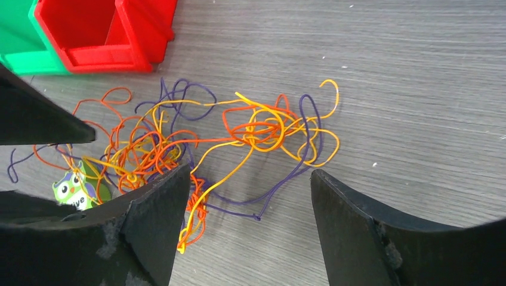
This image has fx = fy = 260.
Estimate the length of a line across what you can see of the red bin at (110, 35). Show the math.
Physical size ≈ 13.4 cm
Edges: (47, 36), (173, 36)
Apparent size = 173 - 47 = 126 px
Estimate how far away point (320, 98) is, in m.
0.23
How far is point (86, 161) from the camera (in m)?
0.29
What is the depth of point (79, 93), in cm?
33.8
